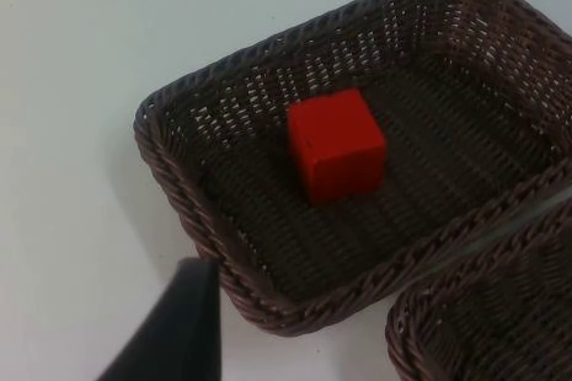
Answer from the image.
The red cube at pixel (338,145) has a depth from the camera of 470 mm.
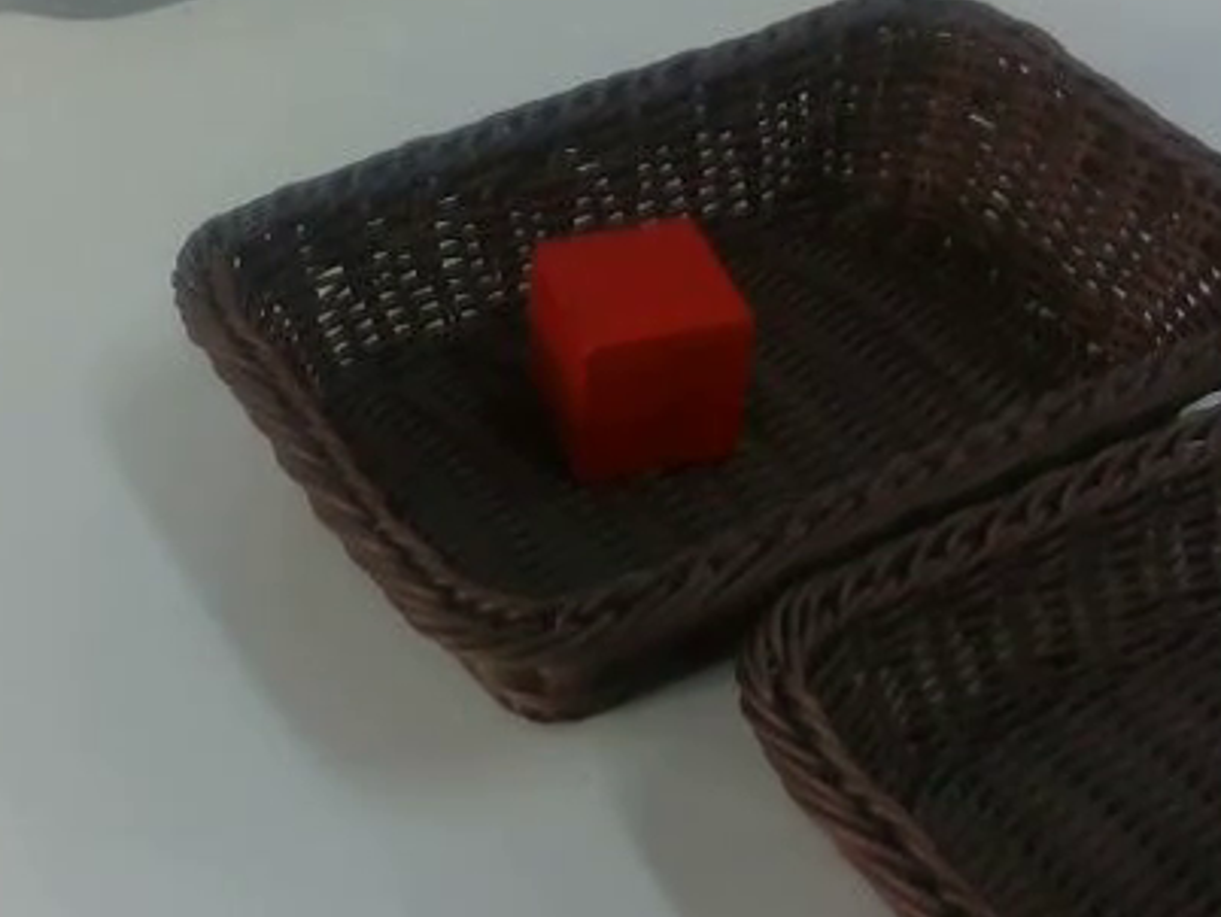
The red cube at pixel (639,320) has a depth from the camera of 506 mm.
